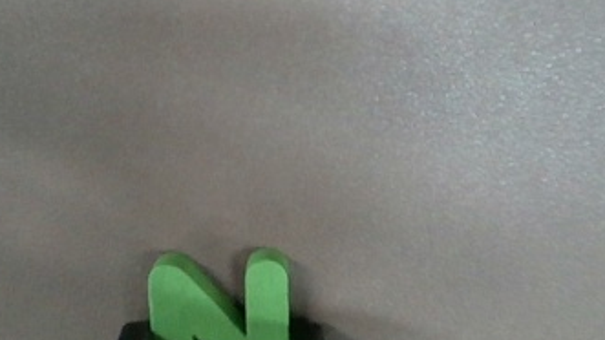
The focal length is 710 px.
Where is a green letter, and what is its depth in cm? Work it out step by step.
Pixel: (194, 315)
Endpoints: (153, 331), (287, 325)
Span in the image = sqrt((287 - 153)**2 + (331 - 325)**2) = 134 px
True span ~ 2.8 cm
Depth = focal length * true span / span in the image = 710 * 2.8 / 134 = 14.8 cm
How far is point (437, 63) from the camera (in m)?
0.15
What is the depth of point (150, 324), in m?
0.15
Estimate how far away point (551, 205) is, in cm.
15.3
